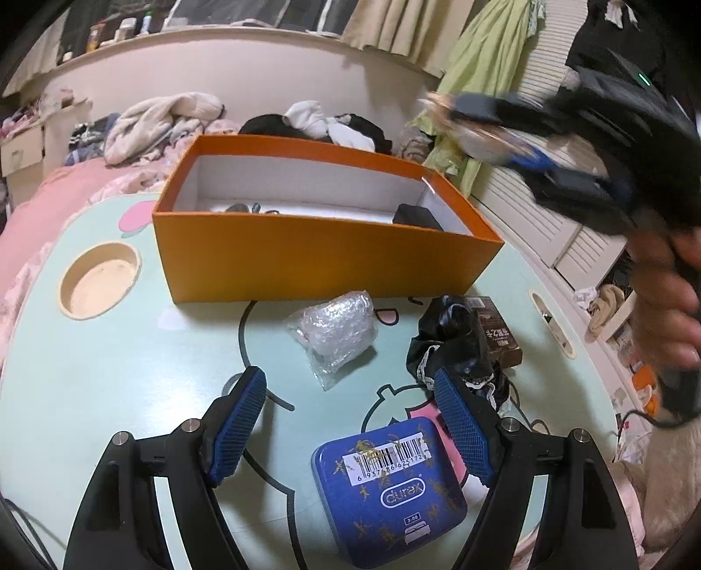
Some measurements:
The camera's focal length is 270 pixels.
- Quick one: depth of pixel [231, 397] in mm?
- 88 mm
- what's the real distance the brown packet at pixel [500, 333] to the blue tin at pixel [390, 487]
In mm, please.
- 146 mm
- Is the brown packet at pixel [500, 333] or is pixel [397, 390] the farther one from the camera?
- the brown packet at pixel [500, 333]
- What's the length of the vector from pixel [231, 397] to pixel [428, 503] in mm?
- 96 mm
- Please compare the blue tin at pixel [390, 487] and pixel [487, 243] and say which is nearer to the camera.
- the blue tin at pixel [390, 487]
